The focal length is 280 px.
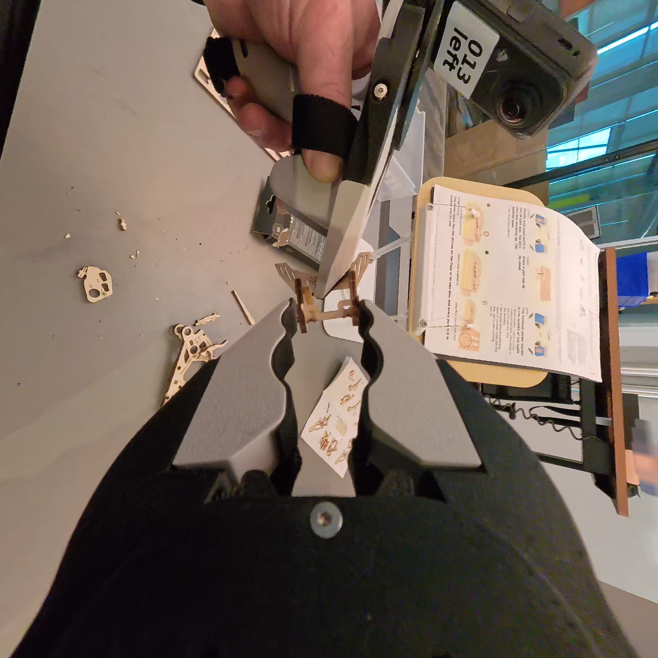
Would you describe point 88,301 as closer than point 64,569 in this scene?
No

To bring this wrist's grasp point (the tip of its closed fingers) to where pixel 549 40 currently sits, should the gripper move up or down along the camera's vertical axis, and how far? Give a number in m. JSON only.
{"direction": "up", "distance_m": 0.123}

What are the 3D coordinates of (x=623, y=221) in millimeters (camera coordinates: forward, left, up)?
(3813, -4064, 1484)

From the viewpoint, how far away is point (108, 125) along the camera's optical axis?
266 millimetres

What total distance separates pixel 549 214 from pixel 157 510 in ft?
2.11

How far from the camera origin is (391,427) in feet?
0.23

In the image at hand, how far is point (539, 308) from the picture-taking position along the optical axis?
45.3cm

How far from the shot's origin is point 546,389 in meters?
1.96

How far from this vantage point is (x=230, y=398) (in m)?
0.08

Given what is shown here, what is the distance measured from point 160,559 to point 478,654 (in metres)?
0.05

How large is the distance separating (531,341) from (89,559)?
539 millimetres

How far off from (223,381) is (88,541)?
0.04 metres

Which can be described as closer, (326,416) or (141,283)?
(141,283)

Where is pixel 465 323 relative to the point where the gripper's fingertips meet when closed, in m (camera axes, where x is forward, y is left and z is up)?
(0.285, -0.216, -0.006)

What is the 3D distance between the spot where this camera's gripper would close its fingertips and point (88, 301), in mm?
242

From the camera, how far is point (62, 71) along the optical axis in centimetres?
24.2

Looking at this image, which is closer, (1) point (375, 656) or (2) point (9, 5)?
(1) point (375, 656)

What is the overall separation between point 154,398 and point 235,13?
0.31 m

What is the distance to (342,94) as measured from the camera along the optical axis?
5.24 inches

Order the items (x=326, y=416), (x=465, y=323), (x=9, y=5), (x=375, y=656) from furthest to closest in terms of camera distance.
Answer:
(x=326, y=416) > (x=465, y=323) > (x=9, y=5) > (x=375, y=656)

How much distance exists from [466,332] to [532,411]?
7.199 ft

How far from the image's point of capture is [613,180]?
411.1 centimetres

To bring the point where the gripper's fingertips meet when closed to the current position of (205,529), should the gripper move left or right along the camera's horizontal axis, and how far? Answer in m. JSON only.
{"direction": "left", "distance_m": 0.022}

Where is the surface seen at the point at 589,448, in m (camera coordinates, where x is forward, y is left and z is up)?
(1.301, -1.230, -0.564)

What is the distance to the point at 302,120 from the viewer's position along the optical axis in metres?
0.13

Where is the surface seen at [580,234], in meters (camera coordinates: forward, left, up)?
(0.530, -0.483, 0.181)

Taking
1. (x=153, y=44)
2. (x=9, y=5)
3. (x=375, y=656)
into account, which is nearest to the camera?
(x=375, y=656)
